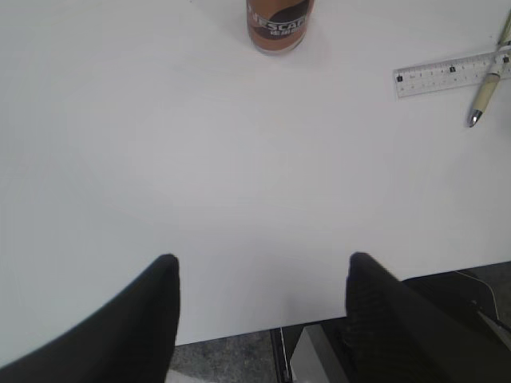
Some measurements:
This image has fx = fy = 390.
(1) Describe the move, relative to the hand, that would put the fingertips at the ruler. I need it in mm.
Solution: right 183 mm, up 28 mm, forward 298 mm
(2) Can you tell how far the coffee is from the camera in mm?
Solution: 325 mm
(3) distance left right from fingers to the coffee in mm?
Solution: right 14 mm
